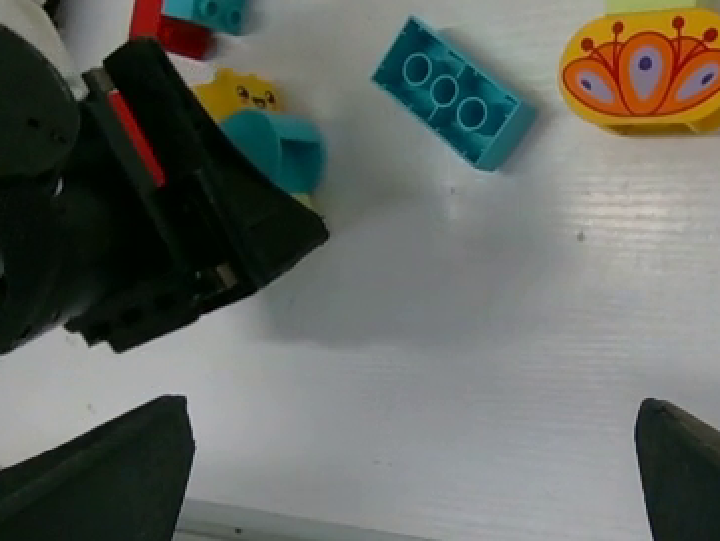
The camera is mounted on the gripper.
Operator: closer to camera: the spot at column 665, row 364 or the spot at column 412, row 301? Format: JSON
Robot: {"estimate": "spot at column 665, row 364"}
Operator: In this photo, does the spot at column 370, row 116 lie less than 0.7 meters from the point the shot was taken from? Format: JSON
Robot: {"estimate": true}
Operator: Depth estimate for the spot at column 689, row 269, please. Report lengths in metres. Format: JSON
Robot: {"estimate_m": 0.287}
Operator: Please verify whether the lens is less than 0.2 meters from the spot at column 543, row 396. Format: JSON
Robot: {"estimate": false}
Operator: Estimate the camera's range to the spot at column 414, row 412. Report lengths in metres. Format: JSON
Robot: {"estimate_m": 0.352}
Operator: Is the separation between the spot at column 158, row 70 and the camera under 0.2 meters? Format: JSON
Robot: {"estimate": false}
